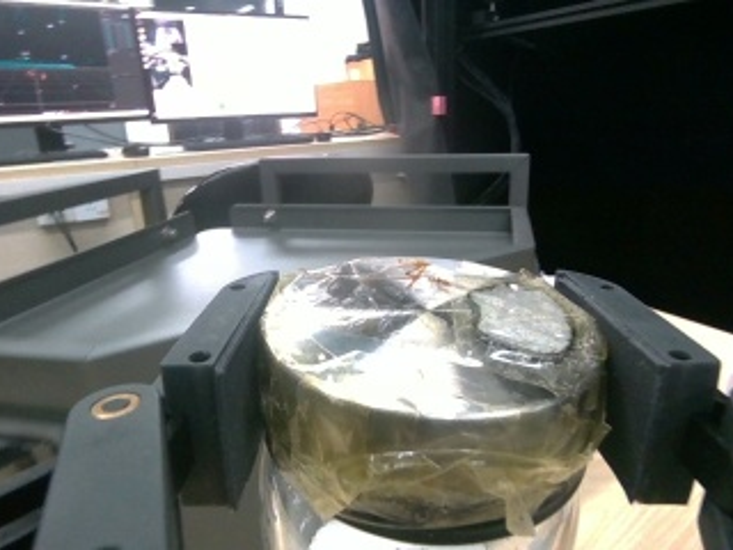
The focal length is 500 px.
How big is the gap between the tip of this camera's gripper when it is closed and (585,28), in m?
1.439

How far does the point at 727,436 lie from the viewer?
65 mm

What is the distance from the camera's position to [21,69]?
1.441 meters

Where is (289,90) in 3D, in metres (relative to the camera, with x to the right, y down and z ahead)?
(-0.284, -0.684, 1.838)

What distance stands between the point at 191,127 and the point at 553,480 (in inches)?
74.45

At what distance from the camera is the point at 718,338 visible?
0.395 m

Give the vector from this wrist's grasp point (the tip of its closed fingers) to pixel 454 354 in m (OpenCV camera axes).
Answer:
(0.002, 0.005, -0.038)

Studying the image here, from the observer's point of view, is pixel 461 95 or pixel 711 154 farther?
pixel 461 95

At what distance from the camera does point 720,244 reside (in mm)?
1138

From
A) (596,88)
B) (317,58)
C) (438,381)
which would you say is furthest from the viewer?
(317,58)

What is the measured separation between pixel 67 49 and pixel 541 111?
143.4 centimetres

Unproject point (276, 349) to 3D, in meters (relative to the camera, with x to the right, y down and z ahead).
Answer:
(-0.014, 0.012, 0.078)

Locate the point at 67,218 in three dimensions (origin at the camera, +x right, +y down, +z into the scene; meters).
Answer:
(-0.803, -0.151, 1.326)

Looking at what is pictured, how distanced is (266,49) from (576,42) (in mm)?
1030

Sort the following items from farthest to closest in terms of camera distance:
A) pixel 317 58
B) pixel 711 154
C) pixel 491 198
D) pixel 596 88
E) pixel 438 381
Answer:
pixel 317 58, pixel 491 198, pixel 596 88, pixel 711 154, pixel 438 381

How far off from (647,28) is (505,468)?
4.710 feet

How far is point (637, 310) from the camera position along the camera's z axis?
0.279 feet

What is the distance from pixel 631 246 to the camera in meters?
1.348

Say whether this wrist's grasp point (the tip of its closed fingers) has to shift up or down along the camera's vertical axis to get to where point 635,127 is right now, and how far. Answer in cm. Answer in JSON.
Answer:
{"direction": "up", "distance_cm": 38.4}

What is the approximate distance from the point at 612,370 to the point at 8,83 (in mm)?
1823

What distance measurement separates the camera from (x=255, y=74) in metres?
1.764

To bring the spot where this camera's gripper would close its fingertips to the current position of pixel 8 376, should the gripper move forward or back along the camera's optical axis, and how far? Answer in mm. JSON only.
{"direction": "forward", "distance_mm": 53}

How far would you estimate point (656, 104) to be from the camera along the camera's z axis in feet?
3.932

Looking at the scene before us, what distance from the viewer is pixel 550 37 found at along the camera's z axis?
54.34 inches

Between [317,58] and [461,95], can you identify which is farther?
[317,58]

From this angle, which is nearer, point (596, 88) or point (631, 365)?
point (631, 365)

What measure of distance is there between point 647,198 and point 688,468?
4.599ft
